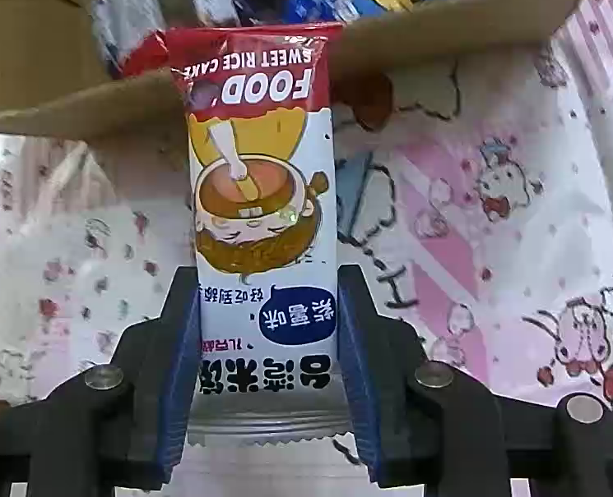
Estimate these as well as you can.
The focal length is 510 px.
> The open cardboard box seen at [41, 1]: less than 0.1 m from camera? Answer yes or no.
No.
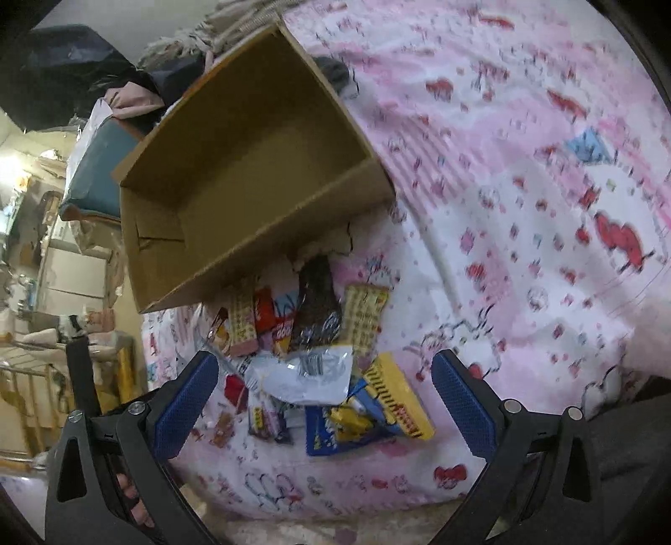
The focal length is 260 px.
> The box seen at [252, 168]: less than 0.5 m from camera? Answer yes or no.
Yes.
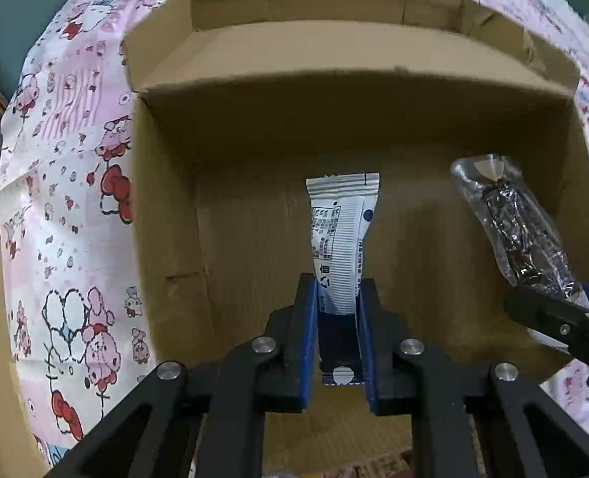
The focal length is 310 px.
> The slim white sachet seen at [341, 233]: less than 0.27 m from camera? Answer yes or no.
Yes.
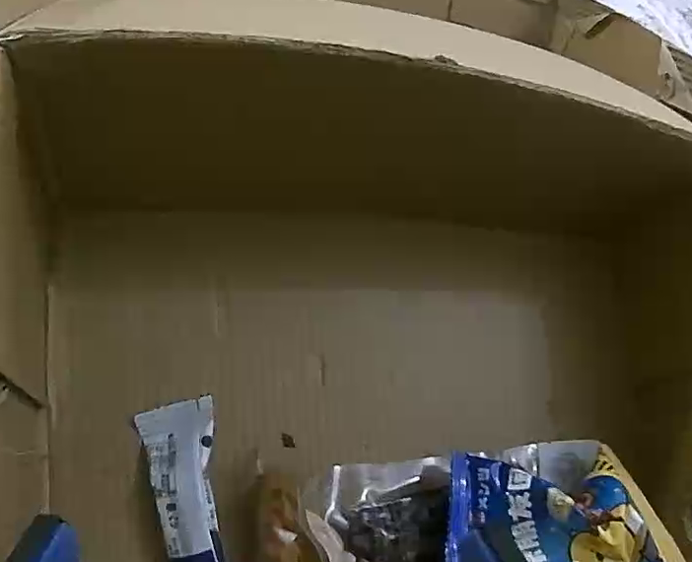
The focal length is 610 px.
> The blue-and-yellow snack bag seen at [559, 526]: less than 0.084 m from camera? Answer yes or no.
No.
